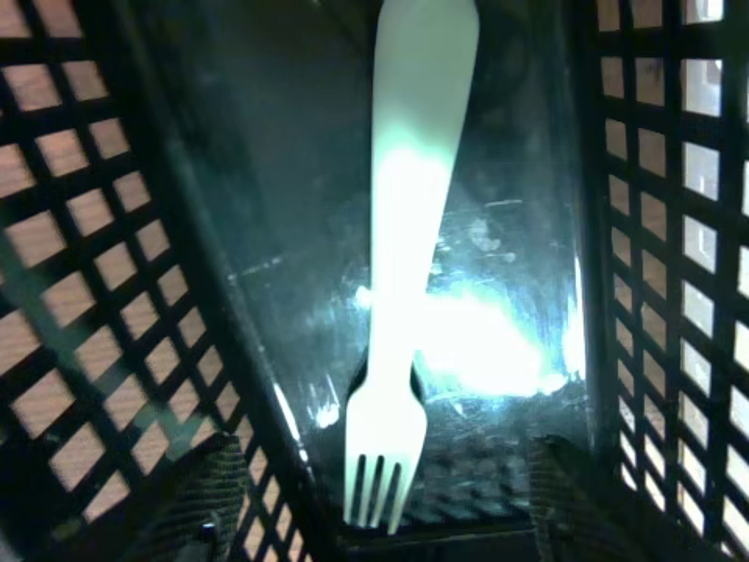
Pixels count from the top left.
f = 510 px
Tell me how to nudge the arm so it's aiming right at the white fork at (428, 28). right 1.1 centimeters; up 7.3 centimeters
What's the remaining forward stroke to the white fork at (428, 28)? about 5.0 centimeters
